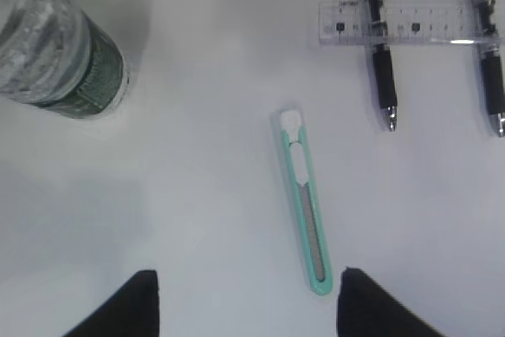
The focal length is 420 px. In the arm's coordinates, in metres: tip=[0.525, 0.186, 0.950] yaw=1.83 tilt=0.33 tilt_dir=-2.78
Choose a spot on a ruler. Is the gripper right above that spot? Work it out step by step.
Ruler: at (433, 22)
Going straight down, the gripper lands at: (253, 223)
Error right in the picture ≈ 0.121 m
Error up in the picture ≈ 0.141 m
Picture right, in the arm's axes = (cos(yaw), sin(yaw)) = (cos(1.83), sin(1.83)) = (-0.256, 0.967)
Picture up, in the arm's axes = (-sin(yaw), cos(yaw)) = (-0.967, -0.256)
Move = error right × picture right + error up × picture up = 0.121 × (-0.256, 0.967) + 0.141 × (-0.967, -0.256) = (-0.167, 0.081) m
Goal = tip + move = (0.525, 0.186) + (-0.167, 0.081) = (0.358, 0.267) m
Distance to move = √((-0.167)² + 0.081²) = 0.186 m
Lined up (within 0.02 m)? 0.186 ≥ 0.02, so no
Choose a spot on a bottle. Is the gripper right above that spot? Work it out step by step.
Bottle: at (35, 50)
Going straight down, the gripper lands at: (253, 223)
Error right in the picture ≈ -0.091 m
Error up in the picture ≈ 0.086 m
Picture right, in the arm's axes = (cos(yaw), sin(yaw)) = (cos(1.83), sin(1.83)) = (-0.256, 0.967)
Picture up, in the arm's axes = (-sin(yaw), cos(yaw)) = (-0.967, -0.256)
Move = error right × picture right + error up × picture up = -0.091 × (-0.256, 0.967) + 0.086 × (-0.967, -0.256) = (-0.060, -0.110) m
Goal = tip + move = (0.525, 0.186) + (-0.060, -0.110) = (0.465, 0.076) m
Distance to move = √((-0.060)² + (-0.110)²) = 0.125 m
Lined up (within 0.02 m)? 0.125 ≥ 0.02, so no
